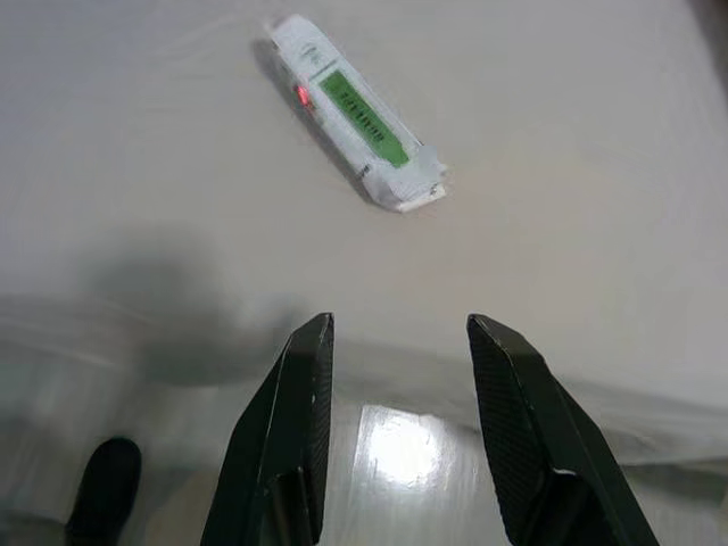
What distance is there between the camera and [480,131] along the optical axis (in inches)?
12.67

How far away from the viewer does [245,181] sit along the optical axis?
31.2cm

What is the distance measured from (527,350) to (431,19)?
1.093 feet

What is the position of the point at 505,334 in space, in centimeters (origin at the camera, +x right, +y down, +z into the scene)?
(3.0, 1.3, 9.7)

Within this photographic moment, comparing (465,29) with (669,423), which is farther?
(465,29)

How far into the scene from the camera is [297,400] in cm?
7.9

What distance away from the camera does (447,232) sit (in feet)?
0.99

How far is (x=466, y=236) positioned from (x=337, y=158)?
3.97 inches

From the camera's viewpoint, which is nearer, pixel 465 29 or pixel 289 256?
pixel 289 256

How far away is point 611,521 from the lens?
6.3 cm

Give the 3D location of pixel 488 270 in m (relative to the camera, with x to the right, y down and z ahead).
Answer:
(0.080, -0.001, 0.296)

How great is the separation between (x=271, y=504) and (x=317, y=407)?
2.0 cm

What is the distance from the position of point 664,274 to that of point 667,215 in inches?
1.66

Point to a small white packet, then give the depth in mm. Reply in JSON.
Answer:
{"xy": [356, 112], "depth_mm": 292}

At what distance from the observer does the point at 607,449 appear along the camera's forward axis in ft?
0.23

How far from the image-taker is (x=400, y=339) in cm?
28.9

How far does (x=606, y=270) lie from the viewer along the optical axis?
0.985 feet
